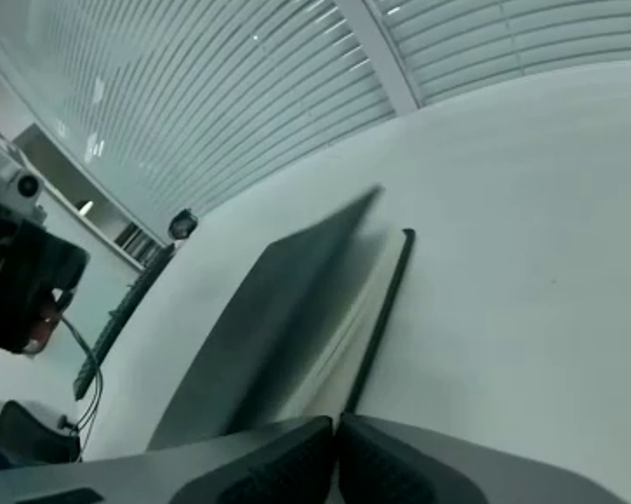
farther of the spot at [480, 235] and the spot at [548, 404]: The spot at [480, 235]
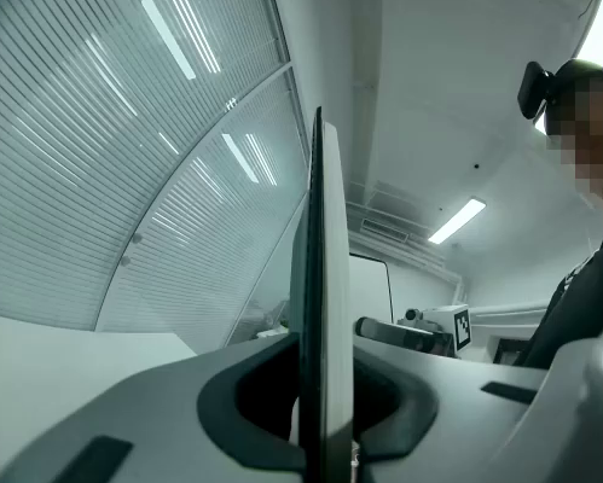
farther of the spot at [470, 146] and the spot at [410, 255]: The spot at [410, 255]
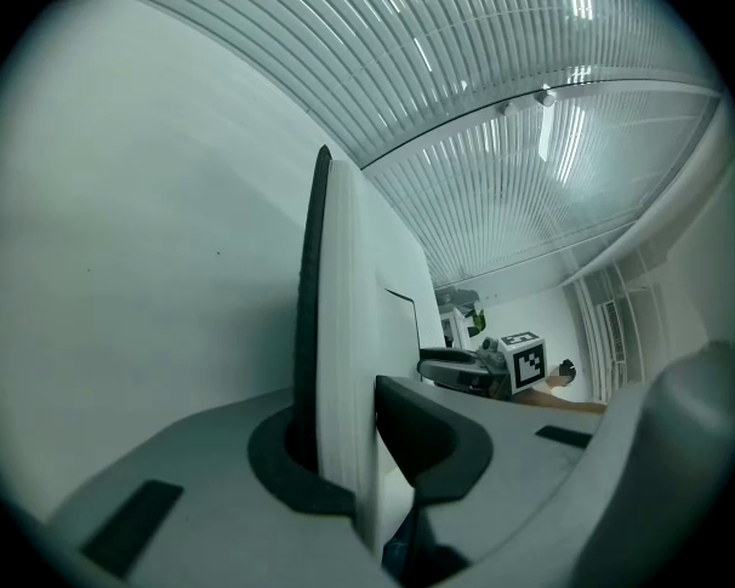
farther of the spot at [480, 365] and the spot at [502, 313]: The spot at [502, 313]
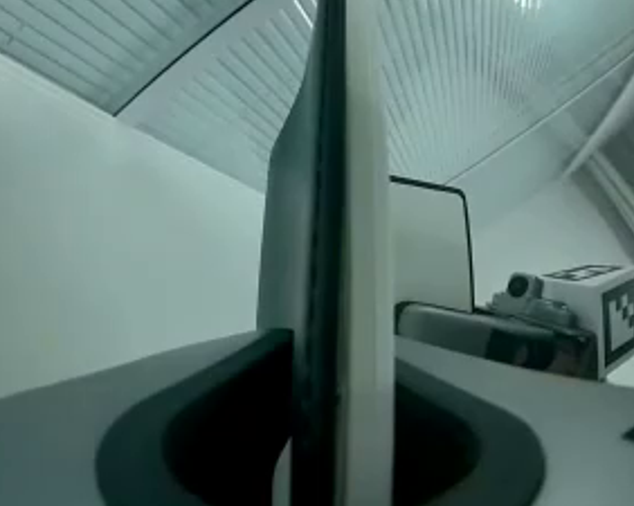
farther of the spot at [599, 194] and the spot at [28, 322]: The spot at [599, 194]
